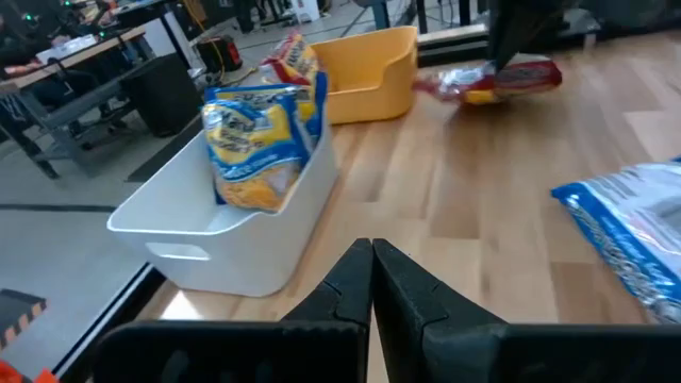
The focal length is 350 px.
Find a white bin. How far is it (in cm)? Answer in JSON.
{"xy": [226, 249], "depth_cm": 23.1}
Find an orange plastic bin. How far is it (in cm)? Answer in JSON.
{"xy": [369, 59], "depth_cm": 52.3}
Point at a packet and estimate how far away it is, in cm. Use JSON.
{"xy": [259, 150], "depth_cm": 31.3}
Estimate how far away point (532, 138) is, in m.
0.342
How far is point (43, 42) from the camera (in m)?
2.956
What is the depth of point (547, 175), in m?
0.297
